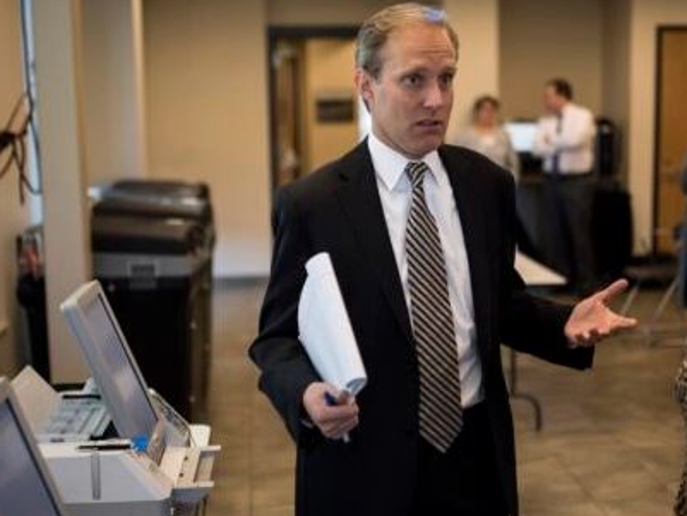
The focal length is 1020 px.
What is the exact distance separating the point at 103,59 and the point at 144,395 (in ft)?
16.6

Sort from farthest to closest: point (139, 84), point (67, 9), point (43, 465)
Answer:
1. point (139, 84)
2. point (67, 9)
3. point (43, 465)

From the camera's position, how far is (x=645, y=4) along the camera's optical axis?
8520 mm

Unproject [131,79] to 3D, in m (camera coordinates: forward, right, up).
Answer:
(6.70, -1.37, 1.16)

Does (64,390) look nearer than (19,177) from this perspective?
Yes

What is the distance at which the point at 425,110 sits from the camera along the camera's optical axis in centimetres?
172

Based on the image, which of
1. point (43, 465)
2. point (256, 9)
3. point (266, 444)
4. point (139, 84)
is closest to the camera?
point (43, 465)

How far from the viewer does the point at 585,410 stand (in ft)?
17.1

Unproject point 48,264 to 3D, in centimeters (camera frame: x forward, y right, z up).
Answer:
(411, -116, -3)

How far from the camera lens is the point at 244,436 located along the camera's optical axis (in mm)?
4903

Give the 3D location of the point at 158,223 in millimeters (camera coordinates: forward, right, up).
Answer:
(4571, -815, 152)

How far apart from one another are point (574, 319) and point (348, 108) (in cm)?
975

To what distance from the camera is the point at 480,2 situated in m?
8.39

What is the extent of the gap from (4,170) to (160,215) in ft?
2.60

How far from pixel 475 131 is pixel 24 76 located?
4225mm

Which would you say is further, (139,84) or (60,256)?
(139,84)

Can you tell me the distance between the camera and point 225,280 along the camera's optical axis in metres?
9.23

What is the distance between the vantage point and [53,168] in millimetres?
4091

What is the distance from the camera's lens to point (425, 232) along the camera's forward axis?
1.75 meters

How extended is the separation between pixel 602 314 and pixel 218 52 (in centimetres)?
747

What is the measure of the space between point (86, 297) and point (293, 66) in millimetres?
10187

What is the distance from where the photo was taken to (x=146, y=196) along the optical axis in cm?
538
